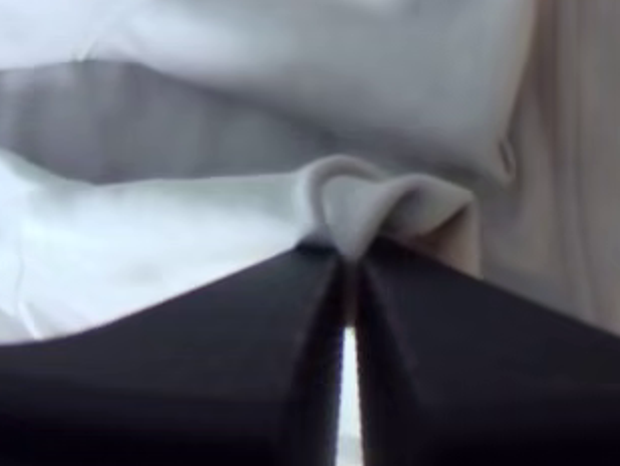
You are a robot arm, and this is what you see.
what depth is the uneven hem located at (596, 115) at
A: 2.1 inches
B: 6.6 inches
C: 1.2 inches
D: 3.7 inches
B: 6.6 inches
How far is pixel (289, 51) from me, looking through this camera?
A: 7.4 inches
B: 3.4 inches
A: 7.4 inches
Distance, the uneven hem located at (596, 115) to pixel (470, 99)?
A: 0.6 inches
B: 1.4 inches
B: 1.4 inches
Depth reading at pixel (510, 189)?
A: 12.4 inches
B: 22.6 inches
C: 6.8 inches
C: 6.8 inches
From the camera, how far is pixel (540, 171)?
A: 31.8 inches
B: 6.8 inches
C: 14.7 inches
B: 6.8 inches
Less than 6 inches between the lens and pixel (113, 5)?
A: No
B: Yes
A: No
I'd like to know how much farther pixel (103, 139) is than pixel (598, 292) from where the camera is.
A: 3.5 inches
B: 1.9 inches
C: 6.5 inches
B: 1.9 inches
